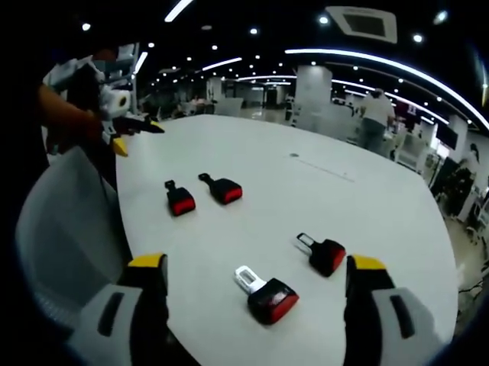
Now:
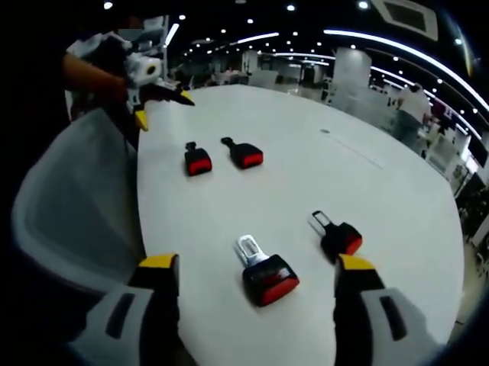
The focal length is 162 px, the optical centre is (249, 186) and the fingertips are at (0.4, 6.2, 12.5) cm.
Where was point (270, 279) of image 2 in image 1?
[273, 300]
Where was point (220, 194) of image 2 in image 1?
[208, 231]
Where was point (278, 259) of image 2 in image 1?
[276, 282]
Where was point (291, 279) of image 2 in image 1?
[291, 296]
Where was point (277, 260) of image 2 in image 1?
[275, 282]
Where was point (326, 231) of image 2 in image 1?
[312, 250]
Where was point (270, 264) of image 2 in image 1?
[270, 287]
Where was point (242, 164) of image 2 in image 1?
[223, 199]
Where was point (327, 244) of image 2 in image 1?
[315, 261]
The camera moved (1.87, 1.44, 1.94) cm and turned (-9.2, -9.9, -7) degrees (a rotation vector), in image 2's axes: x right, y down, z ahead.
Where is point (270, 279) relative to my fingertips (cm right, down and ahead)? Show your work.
Same point in image 1: (273, 300)
Lens distortion: large, but it mostly cancels out here
With the camera's turn undone = (273, 300) rotated by (9.2, 9.9, 7) degrees = (287, 271)
Parallax in x = 287 - 270 = 17 px
Pixels from centre = 287 - 249 = 38 px
Depth = (focal length × move right - pixels from centre × move ahead) / parallax = (162 × 1.87 - 38 × 1.94) / 17 = (302.94 - 73.72) / 17 = 229.22 / 17 = 13.5 cm
Right of the camera ≈ 1.9 cm
Down from the camera ≈ 8.9 cm
From the fingertips = (right, down, depth) - fingertips = (1.9, 8.9, 13.5) - (0.4, 6.2, 12.5) = (1.5, 2.7, 1.0) cm
Between the fingers? no
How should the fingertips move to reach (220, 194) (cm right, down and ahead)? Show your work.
Same point in image 1: (208, 231)
Lens distortion: too large to triangulate
Depth by eye ≈ 26.7 cm
Right of the camera = (x - centre x) × depth / focal length = (220 - 249) × 26.7 / 162 = -4.8 cm
Down from the camera = (y - centre y) × depth / focal length = (194 - 186) × 26.7 / 162 = 1.3 cm
From the fingertips = (right, down, depth) - fingertips = (-4.8, 1.3, 26.7) - (0.4, 6.2, 12.5) = (-5.2, -4.9, 14.2) cm
Between the fingers? no
